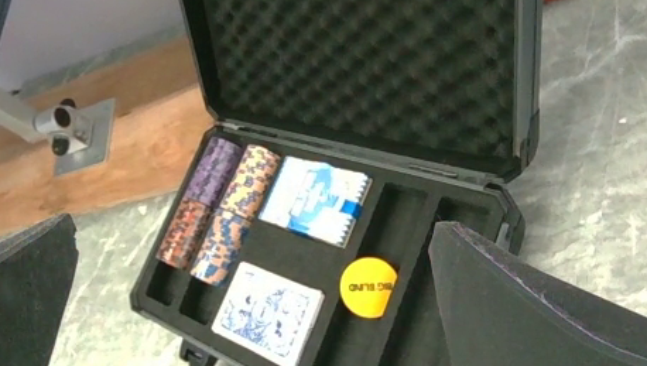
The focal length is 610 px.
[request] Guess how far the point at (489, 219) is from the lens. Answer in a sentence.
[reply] The point at (489, 219) sits about 478 mm away.
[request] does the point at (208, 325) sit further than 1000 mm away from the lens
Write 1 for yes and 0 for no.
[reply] 0
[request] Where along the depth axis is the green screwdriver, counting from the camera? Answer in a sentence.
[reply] This image doesn't seem to have a green screwdriver in it.
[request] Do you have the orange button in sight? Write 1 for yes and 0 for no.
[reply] 1
